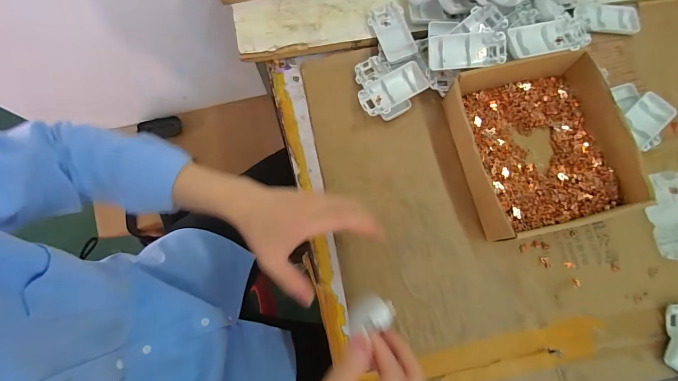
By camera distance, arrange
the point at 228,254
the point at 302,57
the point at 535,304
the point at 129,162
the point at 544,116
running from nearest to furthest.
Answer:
the point at 129,162
the point at 535,304
the point at 544,116
the point at 302,57
the point at 228,254

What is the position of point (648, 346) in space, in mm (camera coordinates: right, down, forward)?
(365, 184, 387)

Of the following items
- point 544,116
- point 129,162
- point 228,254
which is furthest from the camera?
point 228,254

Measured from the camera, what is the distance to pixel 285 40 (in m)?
0.479

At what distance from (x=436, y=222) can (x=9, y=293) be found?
1.390 feet

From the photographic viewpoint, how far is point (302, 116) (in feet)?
1.558

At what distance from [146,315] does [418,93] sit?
18.79 inches

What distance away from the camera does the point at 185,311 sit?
0.460 meters

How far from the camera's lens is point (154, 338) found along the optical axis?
0.433 metres

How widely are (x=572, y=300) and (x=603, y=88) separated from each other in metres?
0.267

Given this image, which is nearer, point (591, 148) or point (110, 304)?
point (110, 304)

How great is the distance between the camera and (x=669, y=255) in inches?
16.43

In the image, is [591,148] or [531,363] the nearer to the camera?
[531,363]

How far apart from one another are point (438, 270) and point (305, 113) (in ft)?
0.929

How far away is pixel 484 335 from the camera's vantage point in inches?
15.41

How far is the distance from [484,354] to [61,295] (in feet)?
1.476

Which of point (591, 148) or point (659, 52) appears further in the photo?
point (659, 52)

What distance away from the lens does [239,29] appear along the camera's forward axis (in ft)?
1.583

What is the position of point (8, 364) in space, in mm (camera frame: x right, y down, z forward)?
(-234, 123, 232)

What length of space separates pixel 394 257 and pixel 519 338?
176 mm

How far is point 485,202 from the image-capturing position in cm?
38.5

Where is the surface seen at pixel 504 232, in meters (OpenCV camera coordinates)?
(0.190, 0.049, 0.378)

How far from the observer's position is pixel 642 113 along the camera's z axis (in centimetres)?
43.9
